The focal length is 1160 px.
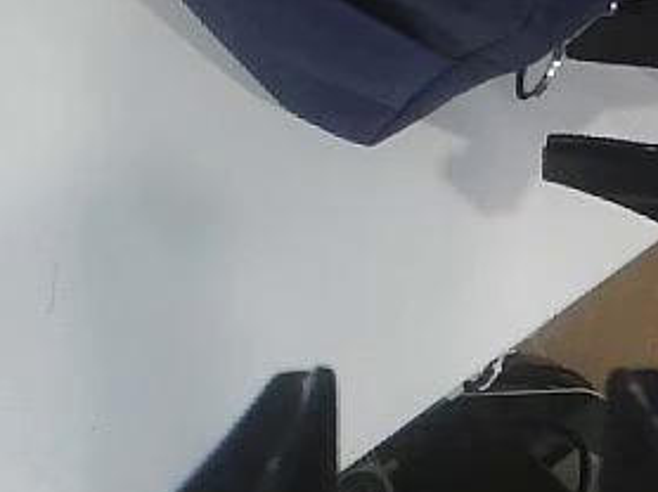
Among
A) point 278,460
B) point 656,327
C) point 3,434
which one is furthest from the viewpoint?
point 656,327

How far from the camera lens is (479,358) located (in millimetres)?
421

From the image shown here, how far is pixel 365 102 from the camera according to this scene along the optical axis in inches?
13.97

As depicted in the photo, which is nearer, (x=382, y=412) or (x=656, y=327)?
(x=382, y=412)

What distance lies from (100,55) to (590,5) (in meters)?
0.189

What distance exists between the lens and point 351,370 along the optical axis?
40.6 cm

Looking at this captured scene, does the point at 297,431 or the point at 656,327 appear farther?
the point at 656,327

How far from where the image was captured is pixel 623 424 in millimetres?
106

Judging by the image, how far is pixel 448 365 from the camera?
417mm

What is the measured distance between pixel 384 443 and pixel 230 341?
0.219 ft

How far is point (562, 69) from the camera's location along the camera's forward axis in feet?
1.416

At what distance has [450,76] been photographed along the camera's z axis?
0.302m

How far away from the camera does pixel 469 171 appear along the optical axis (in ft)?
1.380

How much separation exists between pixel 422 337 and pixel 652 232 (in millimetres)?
101

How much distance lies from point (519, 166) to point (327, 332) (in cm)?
9.4

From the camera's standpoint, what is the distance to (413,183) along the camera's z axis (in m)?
0.415

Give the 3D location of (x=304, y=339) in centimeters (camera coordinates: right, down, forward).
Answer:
(-0.8, 3.1, 40.0)

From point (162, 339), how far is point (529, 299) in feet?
0.435

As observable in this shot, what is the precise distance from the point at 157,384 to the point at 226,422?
26mm

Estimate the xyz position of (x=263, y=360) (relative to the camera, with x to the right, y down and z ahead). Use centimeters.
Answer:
(-2.1, 3.8, 39.5)

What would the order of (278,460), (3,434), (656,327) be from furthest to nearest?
(656,327) → (3,434) → (278,460)

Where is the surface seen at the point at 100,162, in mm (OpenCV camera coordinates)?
(-74, -28, 388)

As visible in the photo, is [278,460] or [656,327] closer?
[278,460]
